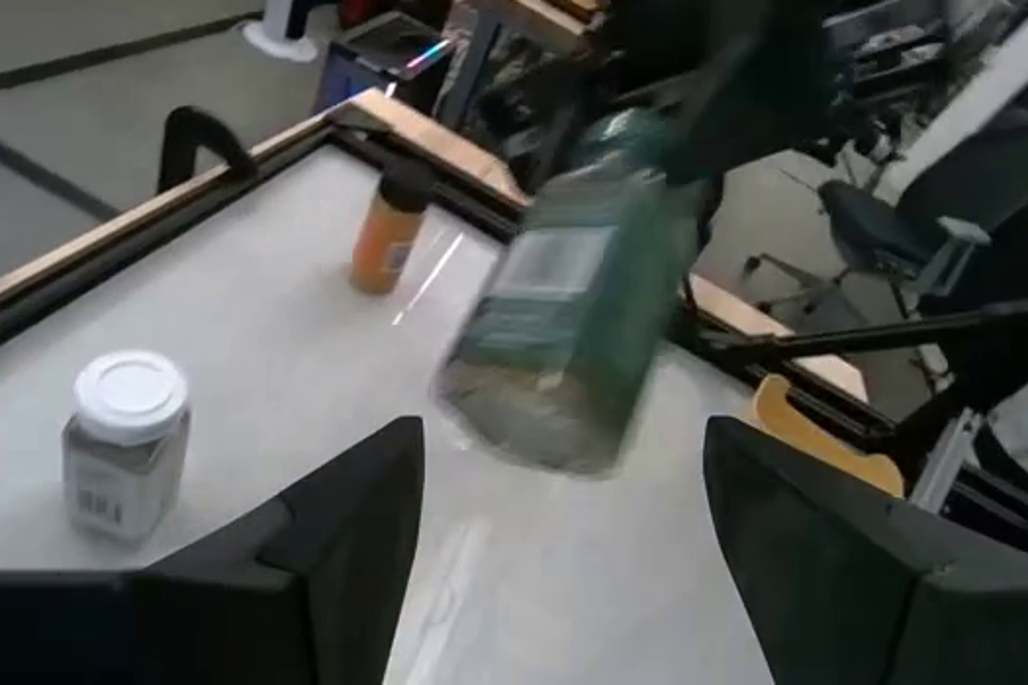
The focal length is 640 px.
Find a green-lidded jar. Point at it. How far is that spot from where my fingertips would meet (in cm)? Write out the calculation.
Where the fingertips would meet: at (572, 449), depth ≈ 11.0 cm
Green-lidded jar: at (555, 351), depth ≈ 15.3 cm
Ahead = object depth - fingertip depth = 15.3 - 11.0 = 4.3 cm
Right of the fingertips ≈ 0.0 cm
Down from the fingertips ≈ -1.6 cm
Distance = √(ahead² + right² + down²) = √(4.3² + 0.0² + (-1.6)²) = 4.6 cm
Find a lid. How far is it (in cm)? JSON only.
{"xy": [132, 384], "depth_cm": 28.5}
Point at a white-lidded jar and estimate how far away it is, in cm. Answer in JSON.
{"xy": [124, 439], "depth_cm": 27.4}
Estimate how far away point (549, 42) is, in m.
1.628
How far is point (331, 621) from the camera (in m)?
0.065
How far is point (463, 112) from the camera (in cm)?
169.0
